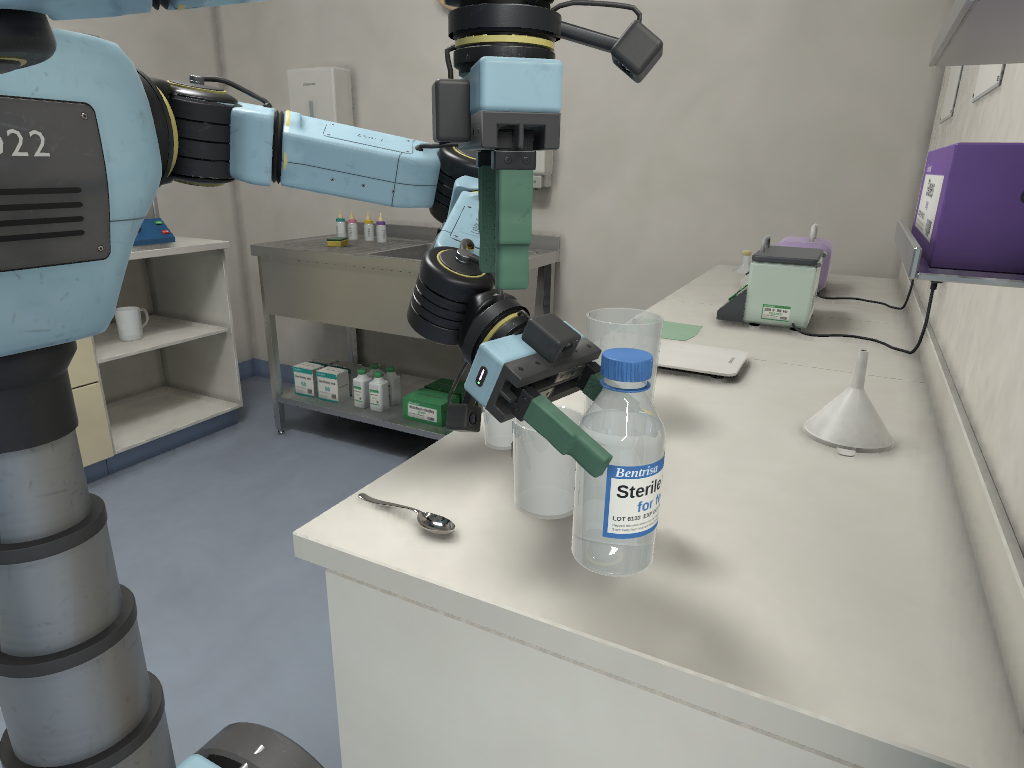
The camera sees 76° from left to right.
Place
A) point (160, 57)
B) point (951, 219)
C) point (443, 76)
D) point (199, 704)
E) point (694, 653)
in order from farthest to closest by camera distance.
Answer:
1. point (160, 57)
2. point (443, 76)
3. point (199, 704)
4. point (694, 653)
5. point (951, 219)

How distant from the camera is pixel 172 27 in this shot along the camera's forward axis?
3.177 m

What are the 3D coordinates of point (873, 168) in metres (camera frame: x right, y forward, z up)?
(1.238, 2.237, 0.738)

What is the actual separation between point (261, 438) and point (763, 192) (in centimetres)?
242.1

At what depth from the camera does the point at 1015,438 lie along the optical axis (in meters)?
0.616

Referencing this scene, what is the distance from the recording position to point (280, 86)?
10.824 ft

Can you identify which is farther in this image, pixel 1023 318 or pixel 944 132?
pixel 944 132

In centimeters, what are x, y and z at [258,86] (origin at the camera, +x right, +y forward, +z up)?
(-130.5, 336.4, 153.2)

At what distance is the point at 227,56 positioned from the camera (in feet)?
11.166

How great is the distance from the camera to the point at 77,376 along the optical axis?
2459 millimetres

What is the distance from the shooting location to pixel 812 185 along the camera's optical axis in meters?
2.335

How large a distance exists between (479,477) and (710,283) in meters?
1.549

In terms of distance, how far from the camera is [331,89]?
300.9cm

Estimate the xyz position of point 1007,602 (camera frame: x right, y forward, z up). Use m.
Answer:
(0.389, 0.513, -0.172)

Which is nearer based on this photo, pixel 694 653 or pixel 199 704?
pixel 694 653

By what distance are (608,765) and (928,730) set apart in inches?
9.56

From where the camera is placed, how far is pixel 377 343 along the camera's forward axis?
136.73 inches

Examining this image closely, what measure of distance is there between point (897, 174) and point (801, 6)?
2.142 feet

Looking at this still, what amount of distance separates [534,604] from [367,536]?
192 millimetres

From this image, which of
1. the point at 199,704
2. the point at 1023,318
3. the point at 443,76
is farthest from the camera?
the point at 443,76

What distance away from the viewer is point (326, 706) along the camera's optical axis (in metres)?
1.583

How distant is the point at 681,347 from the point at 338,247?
6.459 ft

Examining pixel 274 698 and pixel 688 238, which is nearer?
pixel 274 698
